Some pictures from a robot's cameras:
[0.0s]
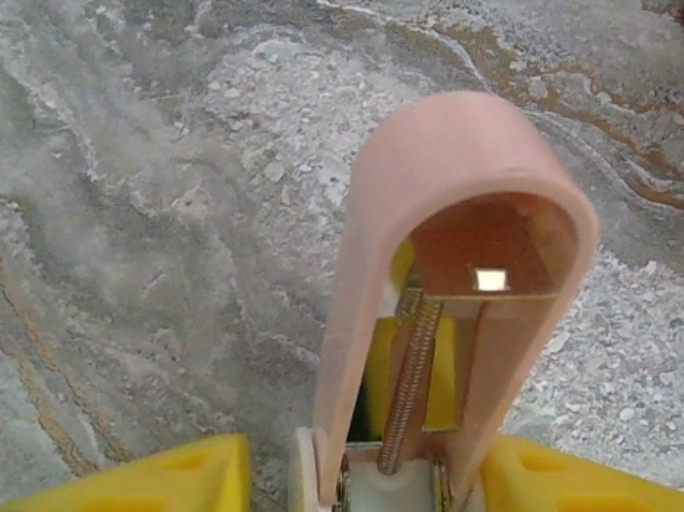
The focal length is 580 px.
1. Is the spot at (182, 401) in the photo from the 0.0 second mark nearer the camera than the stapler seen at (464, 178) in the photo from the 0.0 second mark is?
No
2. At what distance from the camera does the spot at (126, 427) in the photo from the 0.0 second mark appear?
Approximately 4.0 inches
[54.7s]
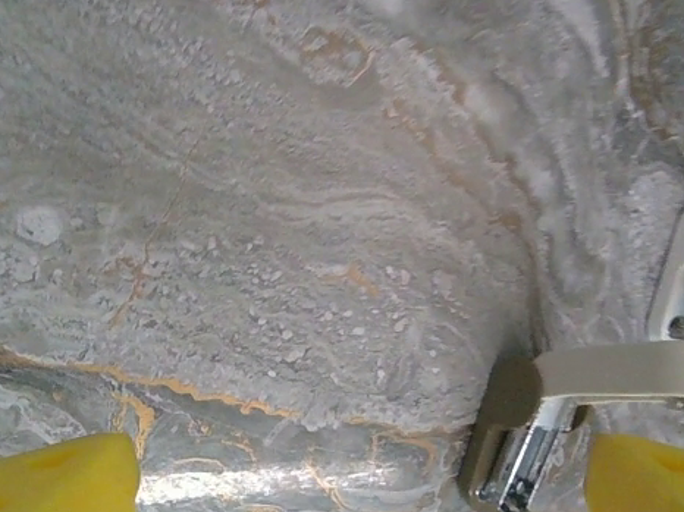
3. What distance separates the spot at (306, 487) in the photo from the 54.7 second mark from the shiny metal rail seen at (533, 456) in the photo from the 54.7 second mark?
Approximately 3.3 inches
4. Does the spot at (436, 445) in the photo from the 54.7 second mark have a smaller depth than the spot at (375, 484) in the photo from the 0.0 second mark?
No
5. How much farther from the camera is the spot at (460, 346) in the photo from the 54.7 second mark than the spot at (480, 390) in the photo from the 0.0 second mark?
5.4 inches
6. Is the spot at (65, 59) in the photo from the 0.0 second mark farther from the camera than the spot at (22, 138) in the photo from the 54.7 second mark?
No
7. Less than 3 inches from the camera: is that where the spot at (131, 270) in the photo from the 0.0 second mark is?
No
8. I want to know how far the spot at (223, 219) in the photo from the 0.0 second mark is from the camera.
Approximately 4.4 inches
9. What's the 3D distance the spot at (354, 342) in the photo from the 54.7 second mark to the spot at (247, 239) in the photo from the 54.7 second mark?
Approximately 2.0 inches
